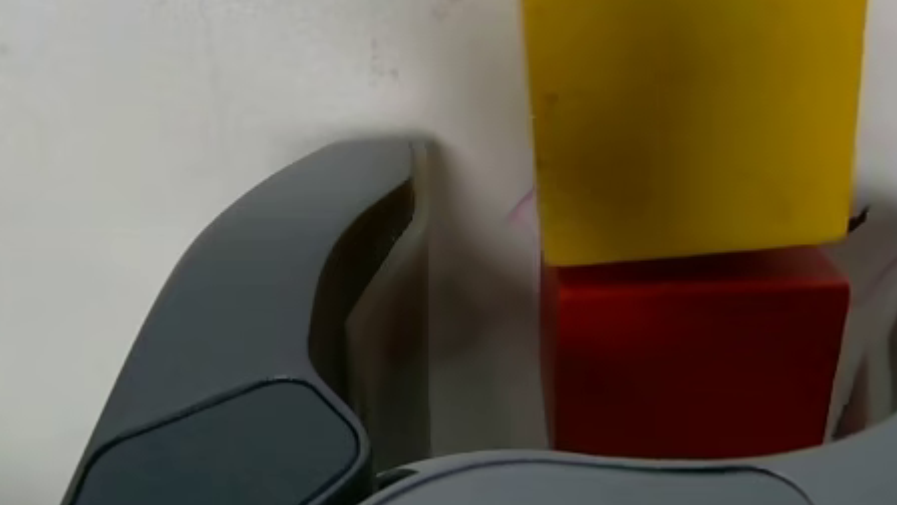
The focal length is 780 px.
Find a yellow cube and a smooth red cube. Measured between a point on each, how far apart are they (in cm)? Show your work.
Yellow cube: pixel (695, 43), depth ≈ 9.1 cm
Smooth red cube: pixel (619, 359), depth ≈ 10.8 cm
Offset across the image ≈ 4.0 cm
Depth offset = 10.8 − 9.1 = 1.7 cm
Distance = √(offset across the image² + depth offset²) = √(4.0² + 1.7²) = 4.3 cm
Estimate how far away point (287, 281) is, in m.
0.088
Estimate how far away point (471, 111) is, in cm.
13.1
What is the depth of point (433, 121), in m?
0.133
